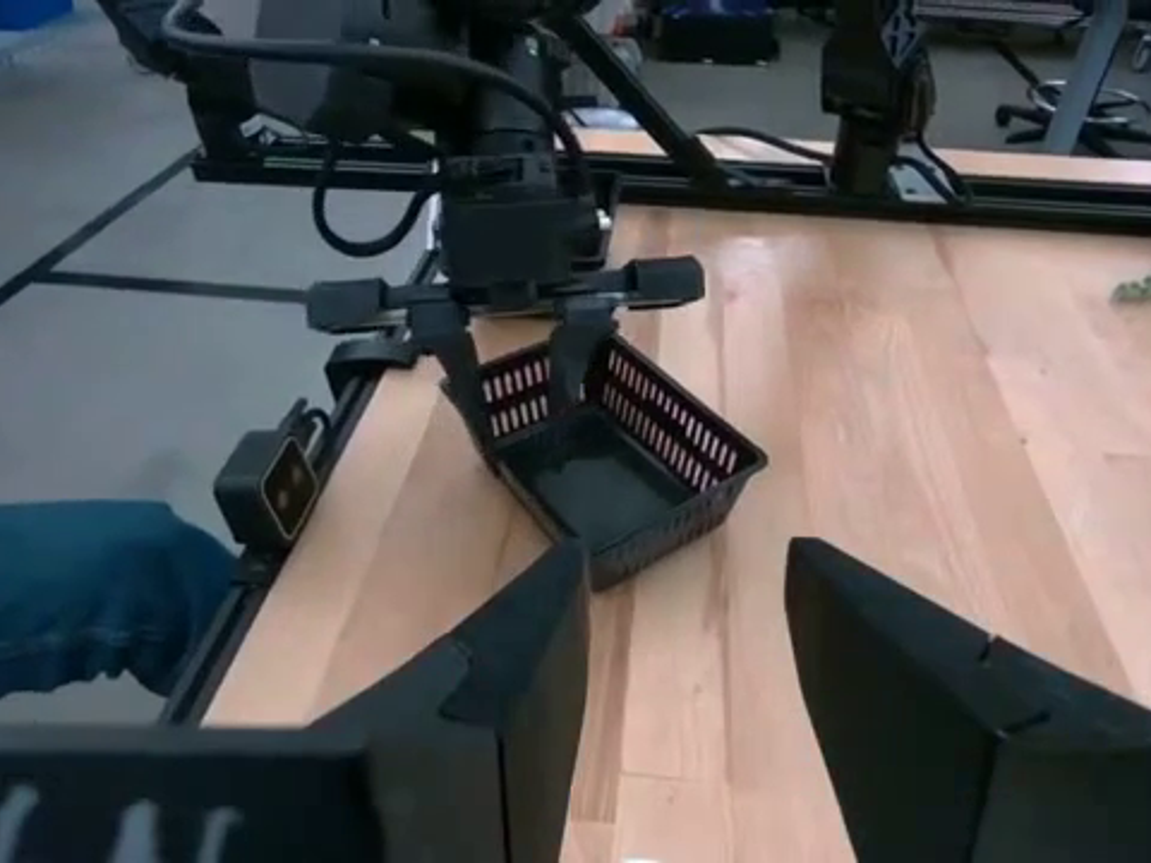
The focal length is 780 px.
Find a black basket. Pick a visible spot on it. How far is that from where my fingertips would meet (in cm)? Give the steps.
Where the fingertips would meet: pixel (688, 566), depth ~ 10.9 cm
Black basket: pixel (627, 471), depth ~ 45.6 cm
Ahead = object depth - fingertip depth = 45.6 - 10.9 = 34.7 cm
Right of the fingertips ~ -0.3 cm
Down from the fingertips ~ 0.3 cm
Distance = sqrt(ahead**2 + right**2 + down**2) = sqrt(34.7**2 + (-0.3)**2 + 0.3**2) = 34.7 cm
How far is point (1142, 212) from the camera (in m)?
0.689
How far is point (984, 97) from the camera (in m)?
3.408
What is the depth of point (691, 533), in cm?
40.0
